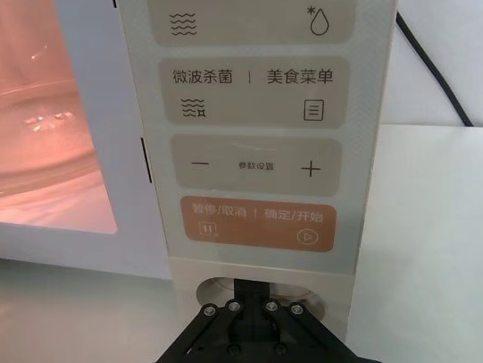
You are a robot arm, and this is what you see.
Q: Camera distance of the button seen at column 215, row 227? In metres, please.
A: The button seen at column 215, row 227 sits about 0.141 metres away.
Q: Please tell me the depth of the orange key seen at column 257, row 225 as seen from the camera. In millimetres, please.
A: I'd estimate 136 millimetres.
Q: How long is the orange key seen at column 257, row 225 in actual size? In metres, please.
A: My estimate is 0.059 metres.
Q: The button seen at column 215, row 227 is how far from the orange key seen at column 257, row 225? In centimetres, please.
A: It comes to 1.7 centimetres.
